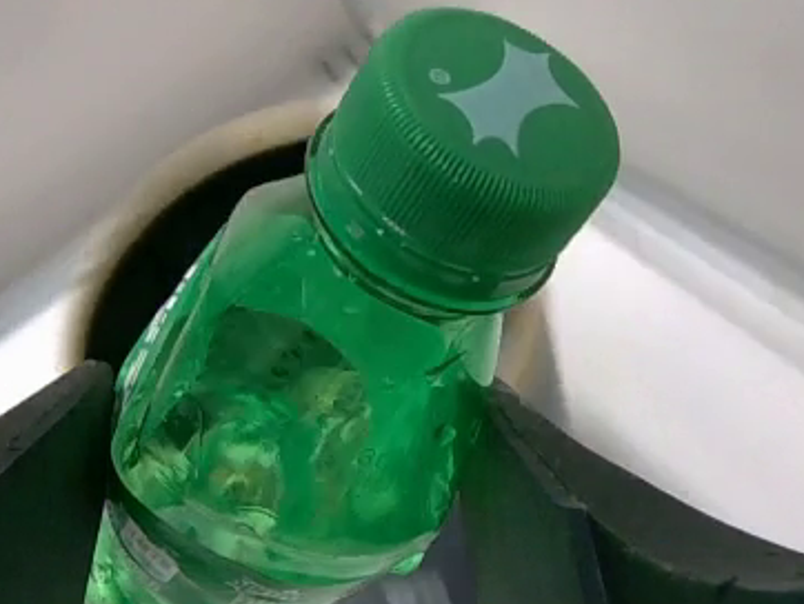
The green bottle at (298, 411) sits 0.037 metres from the gripper's fingertips.
